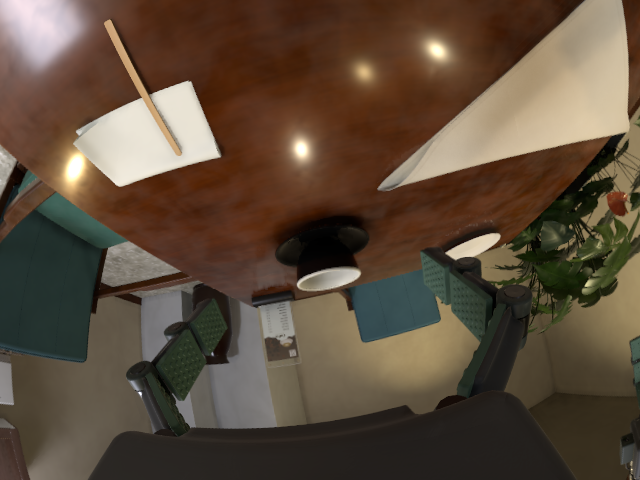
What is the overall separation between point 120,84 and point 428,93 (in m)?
0.258

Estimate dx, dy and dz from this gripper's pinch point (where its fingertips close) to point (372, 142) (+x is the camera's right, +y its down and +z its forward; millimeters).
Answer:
(55, -134, 89)

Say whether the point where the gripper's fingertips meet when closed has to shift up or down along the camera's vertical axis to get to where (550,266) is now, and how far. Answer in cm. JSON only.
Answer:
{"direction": "down", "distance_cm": 7.2}

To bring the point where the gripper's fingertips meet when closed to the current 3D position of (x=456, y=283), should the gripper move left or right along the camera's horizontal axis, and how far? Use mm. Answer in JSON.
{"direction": "right", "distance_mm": 66}

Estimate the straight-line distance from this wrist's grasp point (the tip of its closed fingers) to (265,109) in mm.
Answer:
151

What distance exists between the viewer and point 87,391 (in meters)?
1.491

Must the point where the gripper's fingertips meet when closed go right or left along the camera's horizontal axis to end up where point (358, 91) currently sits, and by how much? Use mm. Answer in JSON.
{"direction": "right", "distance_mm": 33}

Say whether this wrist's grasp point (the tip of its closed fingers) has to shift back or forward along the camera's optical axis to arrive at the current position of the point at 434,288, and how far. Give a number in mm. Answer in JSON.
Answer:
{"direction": "back", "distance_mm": 22}

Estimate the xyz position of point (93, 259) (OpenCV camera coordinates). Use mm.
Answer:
(-870, 75, 755)

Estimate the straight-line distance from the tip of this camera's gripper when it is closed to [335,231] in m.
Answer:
0.246

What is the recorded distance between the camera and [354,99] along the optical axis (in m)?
0.203

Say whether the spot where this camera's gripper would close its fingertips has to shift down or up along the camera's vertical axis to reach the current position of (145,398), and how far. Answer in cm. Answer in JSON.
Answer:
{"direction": "down", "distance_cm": 3.4}

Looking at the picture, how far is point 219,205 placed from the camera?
30.1cm

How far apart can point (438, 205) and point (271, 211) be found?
0.272 m

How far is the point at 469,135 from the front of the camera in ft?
0.848

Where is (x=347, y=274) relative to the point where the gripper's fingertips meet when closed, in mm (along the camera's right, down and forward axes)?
(48, 25, 283)

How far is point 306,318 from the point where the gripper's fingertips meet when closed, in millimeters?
3557

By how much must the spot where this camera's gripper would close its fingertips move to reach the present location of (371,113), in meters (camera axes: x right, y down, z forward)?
(0.048, -0.150, 0.053)

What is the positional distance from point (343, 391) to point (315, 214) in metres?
3.410

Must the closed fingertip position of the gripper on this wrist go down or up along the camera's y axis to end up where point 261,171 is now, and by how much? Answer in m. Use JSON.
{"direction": "up", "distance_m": 0.106}
